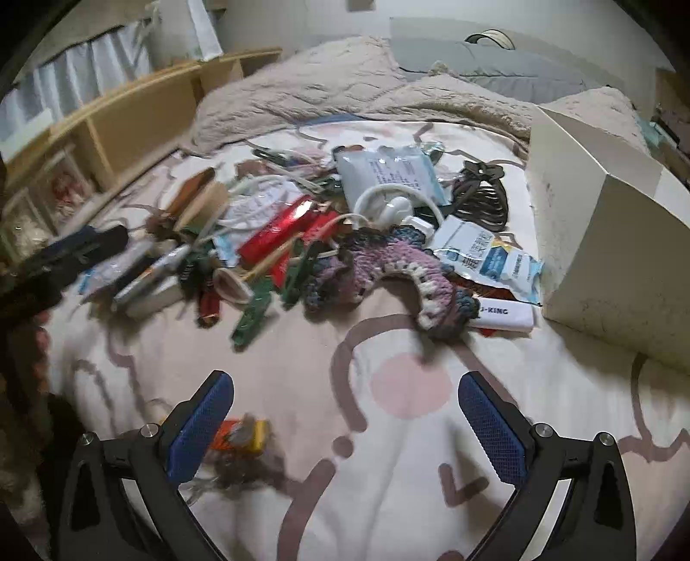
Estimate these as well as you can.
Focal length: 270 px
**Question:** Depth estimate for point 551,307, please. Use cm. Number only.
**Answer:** 14.7

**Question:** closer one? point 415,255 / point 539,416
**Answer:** point 539,416

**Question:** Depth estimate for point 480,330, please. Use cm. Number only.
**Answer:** 15.5

